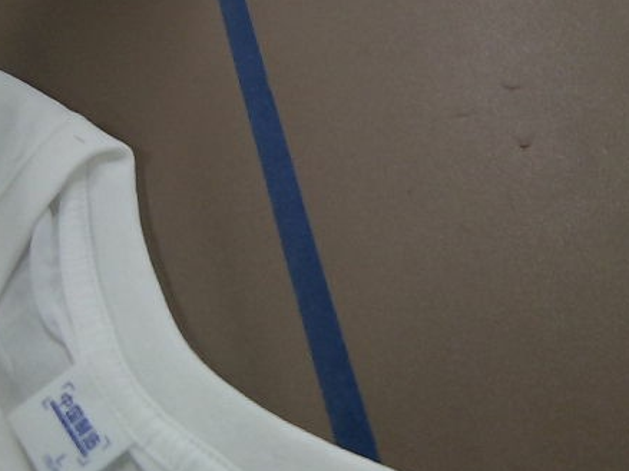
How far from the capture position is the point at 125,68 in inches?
9.62

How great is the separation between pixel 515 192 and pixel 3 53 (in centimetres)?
20.4

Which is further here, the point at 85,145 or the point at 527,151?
the point at 85,145

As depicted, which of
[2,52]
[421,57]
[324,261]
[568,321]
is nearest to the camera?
[568,321]

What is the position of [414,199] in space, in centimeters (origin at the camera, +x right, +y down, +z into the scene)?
(3.0, -1.1, 20.0)

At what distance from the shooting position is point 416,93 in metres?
0.21

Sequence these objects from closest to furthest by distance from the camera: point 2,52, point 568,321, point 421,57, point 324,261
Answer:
point 568,321
point 324,261
point 421,57
point 2,52

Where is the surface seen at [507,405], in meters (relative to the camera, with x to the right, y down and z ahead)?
(0.049, 0.043, 0.173)

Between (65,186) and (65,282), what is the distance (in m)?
0.04

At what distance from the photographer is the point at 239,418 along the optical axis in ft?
0.60

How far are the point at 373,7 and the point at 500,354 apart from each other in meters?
0.13

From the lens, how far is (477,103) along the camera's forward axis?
0.21 m

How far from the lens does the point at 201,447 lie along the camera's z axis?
7.22 inches

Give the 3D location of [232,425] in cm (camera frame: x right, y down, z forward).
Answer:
(-2.2, 5.2, 18.4)

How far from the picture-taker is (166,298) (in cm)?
20.4

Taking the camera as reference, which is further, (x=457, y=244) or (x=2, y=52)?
(x=2, y=52)

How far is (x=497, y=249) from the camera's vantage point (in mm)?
189

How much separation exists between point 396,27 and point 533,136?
62 mm

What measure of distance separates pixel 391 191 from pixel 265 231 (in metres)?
0.04

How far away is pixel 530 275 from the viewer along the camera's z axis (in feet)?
0.60

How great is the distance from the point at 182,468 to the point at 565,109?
0.15m

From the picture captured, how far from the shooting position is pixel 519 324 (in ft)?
0.59
